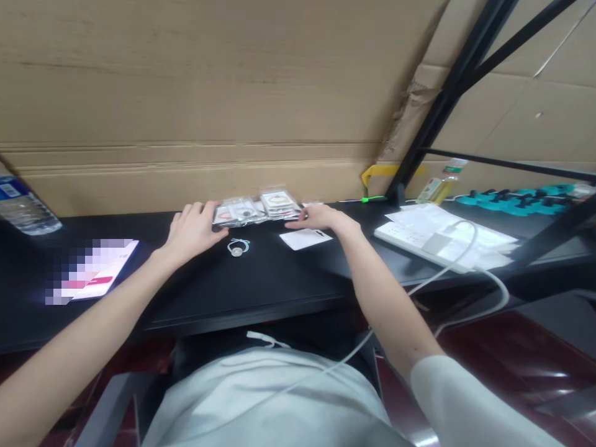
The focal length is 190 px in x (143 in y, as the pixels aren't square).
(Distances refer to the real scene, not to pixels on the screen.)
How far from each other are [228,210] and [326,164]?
33.3cm

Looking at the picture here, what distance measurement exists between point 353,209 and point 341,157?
0.718 ft

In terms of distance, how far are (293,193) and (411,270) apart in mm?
380

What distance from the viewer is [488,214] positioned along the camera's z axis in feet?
2.364

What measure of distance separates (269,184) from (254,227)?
0.176 meters

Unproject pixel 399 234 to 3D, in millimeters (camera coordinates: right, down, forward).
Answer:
(231, 34, 474)

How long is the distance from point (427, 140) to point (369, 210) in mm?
288

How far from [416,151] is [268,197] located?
1.516 ft

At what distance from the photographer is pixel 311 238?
17.80 inches

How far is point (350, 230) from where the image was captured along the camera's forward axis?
1.067ft

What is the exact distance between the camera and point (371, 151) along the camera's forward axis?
591 millimetres

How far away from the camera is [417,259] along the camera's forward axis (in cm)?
43.8

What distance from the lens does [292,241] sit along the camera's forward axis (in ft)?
1.423

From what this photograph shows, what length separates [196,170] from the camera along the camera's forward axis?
45.4 cm

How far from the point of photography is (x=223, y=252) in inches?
14.62

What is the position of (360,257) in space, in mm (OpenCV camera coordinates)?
(94, 69, 308)

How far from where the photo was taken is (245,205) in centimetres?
53.0

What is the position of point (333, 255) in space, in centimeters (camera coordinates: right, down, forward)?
(7.4, 9.2, 43.1)
